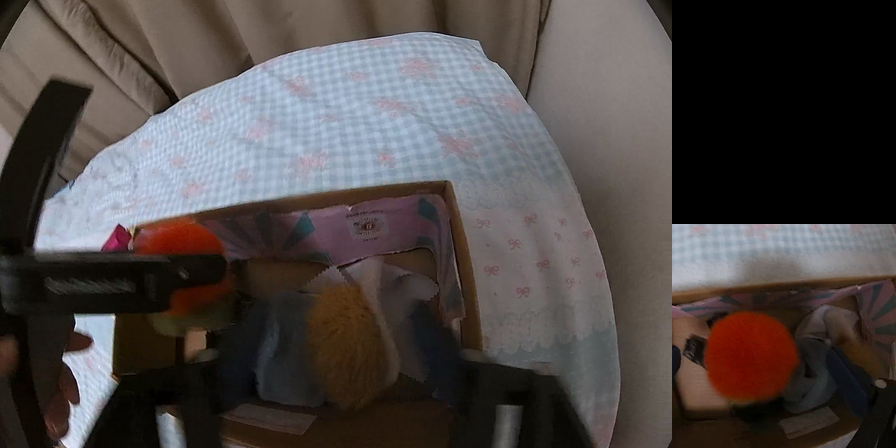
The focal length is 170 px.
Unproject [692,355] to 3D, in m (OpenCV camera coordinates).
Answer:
(-0.109, 0.028, 0.188)

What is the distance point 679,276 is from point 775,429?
227mm

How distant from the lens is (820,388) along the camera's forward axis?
6.82 inches

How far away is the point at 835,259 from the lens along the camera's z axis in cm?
25.0

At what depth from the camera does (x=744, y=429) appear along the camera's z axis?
0.595 ft

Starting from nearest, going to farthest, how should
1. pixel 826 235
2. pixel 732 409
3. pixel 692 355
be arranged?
pixel 692 355, pixel 732 409, pixel 826 235

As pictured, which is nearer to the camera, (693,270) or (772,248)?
(693,270)

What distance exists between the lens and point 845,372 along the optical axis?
93 mm

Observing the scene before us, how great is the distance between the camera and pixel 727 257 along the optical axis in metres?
0.203

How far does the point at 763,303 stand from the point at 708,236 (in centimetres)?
13.0

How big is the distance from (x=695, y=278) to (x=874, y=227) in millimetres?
349

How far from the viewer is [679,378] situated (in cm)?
19.2

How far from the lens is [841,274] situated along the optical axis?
0.836 ft

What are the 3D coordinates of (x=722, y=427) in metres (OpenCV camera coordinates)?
(-0.069, 0.119, 0.186)

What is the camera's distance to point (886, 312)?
0.644 feet

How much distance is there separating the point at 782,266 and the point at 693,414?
0.243 meters

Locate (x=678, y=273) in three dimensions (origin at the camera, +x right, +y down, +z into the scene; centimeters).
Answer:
(-13.9, -7.9, 18.8)

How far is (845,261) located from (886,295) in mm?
101

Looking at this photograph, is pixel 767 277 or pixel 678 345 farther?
pixel 767 277

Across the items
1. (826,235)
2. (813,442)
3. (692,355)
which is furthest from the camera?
(826,235)

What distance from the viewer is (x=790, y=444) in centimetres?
14.9

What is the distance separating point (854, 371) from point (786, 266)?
185 mm

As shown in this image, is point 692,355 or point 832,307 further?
point 832,307
